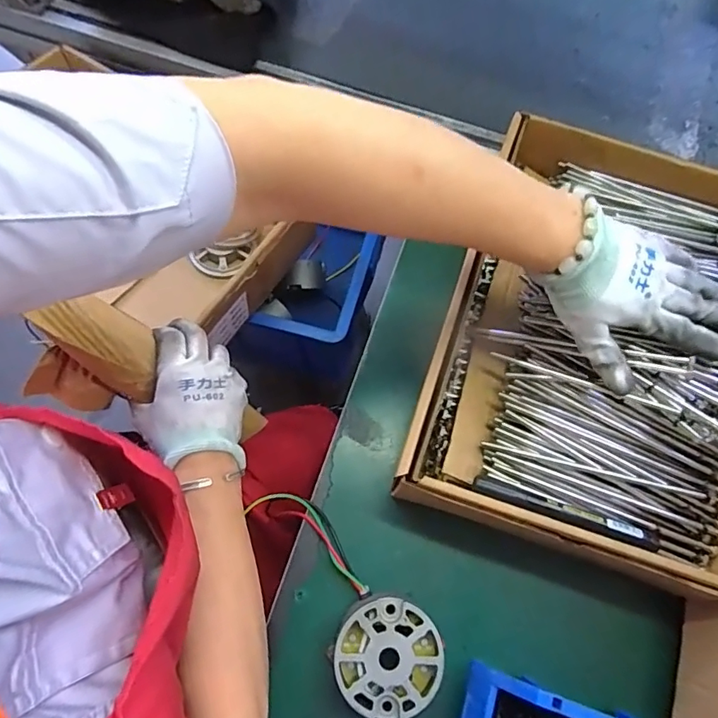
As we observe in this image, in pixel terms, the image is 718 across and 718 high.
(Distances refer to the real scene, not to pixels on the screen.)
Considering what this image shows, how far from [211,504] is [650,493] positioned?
34.6 centimetres

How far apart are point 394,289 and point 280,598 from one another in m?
0.327

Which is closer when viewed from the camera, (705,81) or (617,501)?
(617,501)

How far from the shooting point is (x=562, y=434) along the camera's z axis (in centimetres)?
38.4

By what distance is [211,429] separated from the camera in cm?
42.4

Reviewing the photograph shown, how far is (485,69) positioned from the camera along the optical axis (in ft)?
2.010

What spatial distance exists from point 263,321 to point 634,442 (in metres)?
0.415

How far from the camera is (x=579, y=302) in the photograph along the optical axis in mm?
343

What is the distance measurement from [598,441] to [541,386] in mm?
62

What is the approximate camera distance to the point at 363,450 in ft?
1.456

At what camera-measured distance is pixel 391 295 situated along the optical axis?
0.546 meters

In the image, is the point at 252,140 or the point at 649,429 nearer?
the point at 252,140

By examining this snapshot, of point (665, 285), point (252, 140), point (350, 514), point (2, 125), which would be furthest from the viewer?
point (350, 514)

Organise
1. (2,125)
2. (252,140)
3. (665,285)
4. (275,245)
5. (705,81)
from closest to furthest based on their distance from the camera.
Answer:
(2,125) < (252,140) < (665,285) < (275,245) < (705,81)

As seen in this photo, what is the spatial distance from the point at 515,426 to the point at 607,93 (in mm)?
484

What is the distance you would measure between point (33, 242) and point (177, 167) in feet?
0.198

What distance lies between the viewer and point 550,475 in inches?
14.76

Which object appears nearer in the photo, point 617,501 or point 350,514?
point 617,501

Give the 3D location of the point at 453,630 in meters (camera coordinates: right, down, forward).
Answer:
(0.077, 0.223, 0.391)

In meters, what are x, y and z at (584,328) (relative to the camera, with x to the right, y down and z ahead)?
(0.165, -0.022, 0.352)

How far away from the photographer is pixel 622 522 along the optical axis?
0.359m

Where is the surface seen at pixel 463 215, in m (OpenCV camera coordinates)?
(0.060, -0.082, 0.282)

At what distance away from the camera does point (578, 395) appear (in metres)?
0.394
